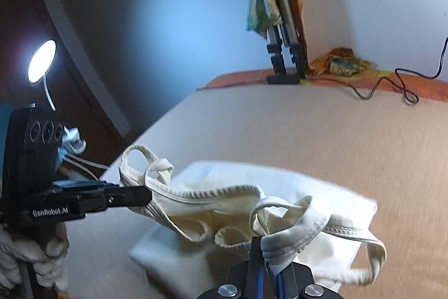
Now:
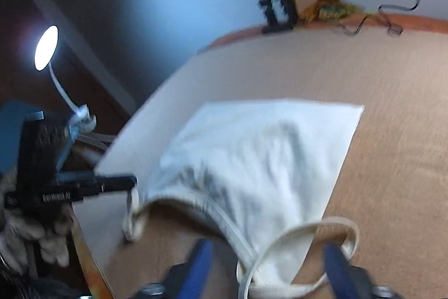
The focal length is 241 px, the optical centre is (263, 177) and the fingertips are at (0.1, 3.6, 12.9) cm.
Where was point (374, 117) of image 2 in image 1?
[386, 216]
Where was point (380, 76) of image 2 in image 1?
[393, 159]
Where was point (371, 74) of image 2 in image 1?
[384, 155]
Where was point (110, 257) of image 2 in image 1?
out of view
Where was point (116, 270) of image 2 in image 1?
out of view
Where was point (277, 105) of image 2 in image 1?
[285, 178]
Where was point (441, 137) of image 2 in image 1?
out of view
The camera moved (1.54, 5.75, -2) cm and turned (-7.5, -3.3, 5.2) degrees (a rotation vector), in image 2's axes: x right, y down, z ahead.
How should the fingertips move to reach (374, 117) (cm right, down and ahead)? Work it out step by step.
Same point in image 1: (386, 216)
Lens distortion: too large to triangulate
Depth ≈ 21.5 cm
Right of the camera ≈ 11.0 cm
Down from the camera ≈ -5.9 cm
From the fingertips = (right, down, depth) - fingertips = (11.0, -5.9, 21.5) - (0.1, 3.6, 12.9) = (10.9, -9.5, 8.6) cm
If I closed now, would that point be between the fingertips? no
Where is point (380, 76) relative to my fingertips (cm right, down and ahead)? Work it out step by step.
Same point in image 1: (393, 159)
Lens distortion: too large to triangulate
Depth ≈ 24.5 cm
Right of the camera ≈ 13.8 cm
Down from the camera ≈ -12.0 cm
From the fingertips = (right, down, depth) - fingertips = (13.8, -12.0, 24.5) - (0.1, 3.6, 12.9) = (13.7, -15.6, 11.6) cm
If I closed now, would that point be between the fingertips? no
